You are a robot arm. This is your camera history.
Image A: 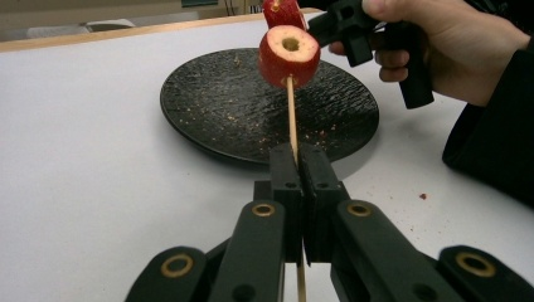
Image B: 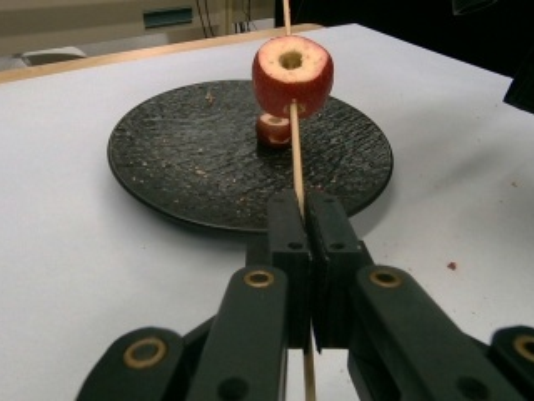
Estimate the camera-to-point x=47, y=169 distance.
10.4 inches
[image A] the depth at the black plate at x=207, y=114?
9.8 inches
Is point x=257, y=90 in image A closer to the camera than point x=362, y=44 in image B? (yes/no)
yes
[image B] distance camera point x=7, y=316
6.9 inches
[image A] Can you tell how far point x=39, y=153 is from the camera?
8.3 inches
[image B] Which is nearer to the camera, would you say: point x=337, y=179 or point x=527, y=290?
point x=527, y=290
